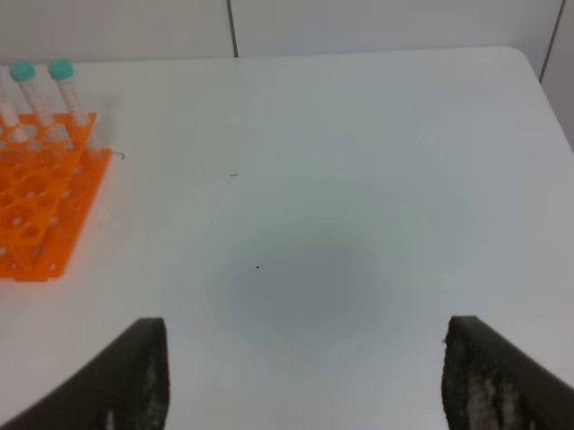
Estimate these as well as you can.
When the point at (167, 217) and the point at (22, 262) are compared by distance to the camera, the closer is the point at (22, 262).
In camera coordinates, the point at (344, 226) has a depth of 48.1 centimetres.
Relative to the camera, the point at (188, 391) sits at a depth of 38.3 centimetres.
The point at (188, 391) and the point at (167, 217) sit about 17.1 centimetres from each other.
Checking the point at (535, 322) against the point at (422, 30), the one with less depth is the point at (535, 322).
The point at (480, 172) appears at a camera distance of 51.8 centimetres.
The actual distance between the point at (422, 30) and the point at (535, 322) is close to 38.2 centimetres.
